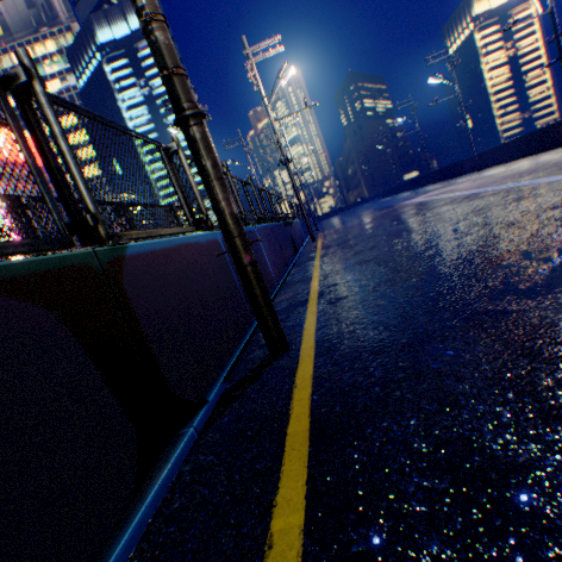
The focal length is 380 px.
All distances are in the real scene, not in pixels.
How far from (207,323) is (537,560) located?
3.05 m

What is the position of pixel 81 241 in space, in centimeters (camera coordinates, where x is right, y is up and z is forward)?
(-141, 28, 275)

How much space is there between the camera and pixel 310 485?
63.4 inches

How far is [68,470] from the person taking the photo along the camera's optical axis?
1.61 meters

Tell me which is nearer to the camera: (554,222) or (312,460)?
(312,460)

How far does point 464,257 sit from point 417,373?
286cm

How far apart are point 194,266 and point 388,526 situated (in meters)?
3.06

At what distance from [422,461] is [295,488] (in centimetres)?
55

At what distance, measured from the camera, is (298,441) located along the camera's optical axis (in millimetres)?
1984

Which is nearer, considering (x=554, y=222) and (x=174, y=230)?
(x=174, y=230)

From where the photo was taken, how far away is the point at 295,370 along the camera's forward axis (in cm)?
299

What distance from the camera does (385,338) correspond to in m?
2.96

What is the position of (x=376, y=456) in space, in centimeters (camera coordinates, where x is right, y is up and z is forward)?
(42, -78, 163)

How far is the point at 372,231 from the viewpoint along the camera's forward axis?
1281 cm

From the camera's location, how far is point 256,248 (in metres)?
7.28

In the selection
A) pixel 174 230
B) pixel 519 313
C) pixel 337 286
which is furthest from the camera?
pixel 337 286

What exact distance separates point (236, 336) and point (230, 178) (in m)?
4.03

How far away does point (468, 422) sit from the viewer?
1633 millimetres

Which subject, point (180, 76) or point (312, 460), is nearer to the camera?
point (312, 460)

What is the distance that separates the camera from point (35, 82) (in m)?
2.49

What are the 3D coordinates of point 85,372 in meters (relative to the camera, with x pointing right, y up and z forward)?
(-0.98, -0.46, 1.91)

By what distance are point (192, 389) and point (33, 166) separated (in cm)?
184

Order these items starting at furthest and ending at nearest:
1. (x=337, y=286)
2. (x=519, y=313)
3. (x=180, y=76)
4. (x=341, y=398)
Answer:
(x=337, y=286) → (x=180, y=76) → (x=519, y=313) → (x=341, y=398)
